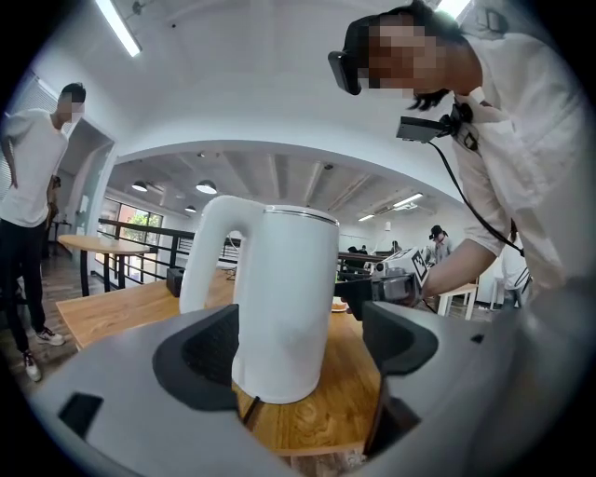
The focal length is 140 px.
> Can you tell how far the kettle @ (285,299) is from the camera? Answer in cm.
Around 15.0 centimetres.
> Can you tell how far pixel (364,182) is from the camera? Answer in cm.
Around 406.8 centimetres.
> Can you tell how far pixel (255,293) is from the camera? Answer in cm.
Around 15.2 centimetres.
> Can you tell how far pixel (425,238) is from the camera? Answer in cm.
Around 394.6 centimetres.
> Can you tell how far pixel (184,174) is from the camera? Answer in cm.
Around 438.6 centimetres.
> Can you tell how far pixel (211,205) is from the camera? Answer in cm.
Around 13.6 centimetres.
